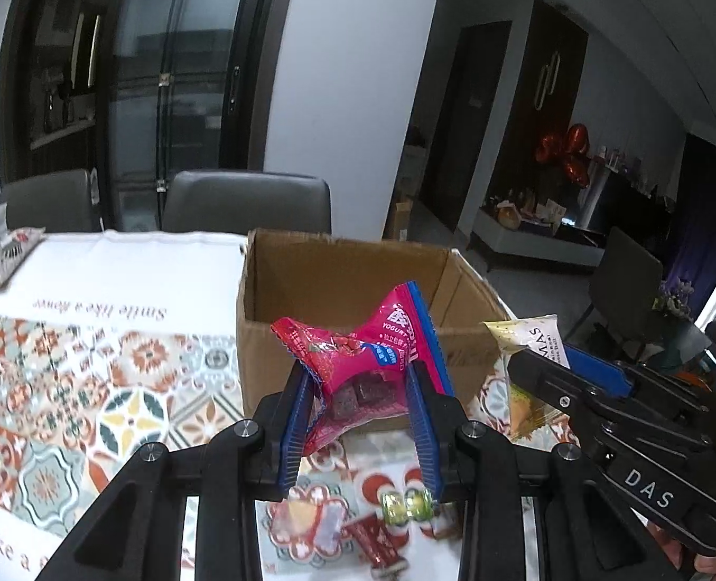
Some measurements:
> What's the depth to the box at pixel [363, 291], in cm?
around 38.3 cm
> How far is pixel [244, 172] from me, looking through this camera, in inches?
around 25.6 in
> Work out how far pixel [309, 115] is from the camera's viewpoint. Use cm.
around 117.8 cm
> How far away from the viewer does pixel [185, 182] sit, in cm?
around 60.4 cm
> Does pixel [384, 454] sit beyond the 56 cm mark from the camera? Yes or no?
no
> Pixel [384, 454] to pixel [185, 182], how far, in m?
around 0.640 m
